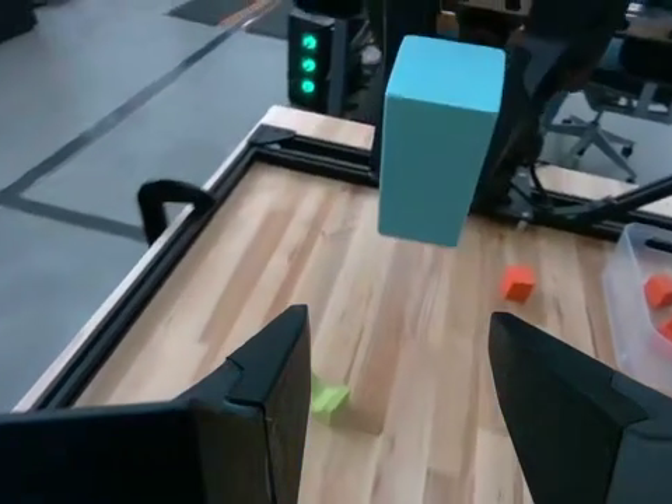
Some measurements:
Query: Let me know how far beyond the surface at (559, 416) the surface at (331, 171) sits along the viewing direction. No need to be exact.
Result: 63 centimeters
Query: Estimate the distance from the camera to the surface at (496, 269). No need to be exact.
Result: 58 centimeters
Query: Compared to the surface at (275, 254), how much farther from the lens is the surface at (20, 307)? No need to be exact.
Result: 98 centimeters
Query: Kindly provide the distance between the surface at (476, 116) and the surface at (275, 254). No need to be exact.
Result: 48 centimeters
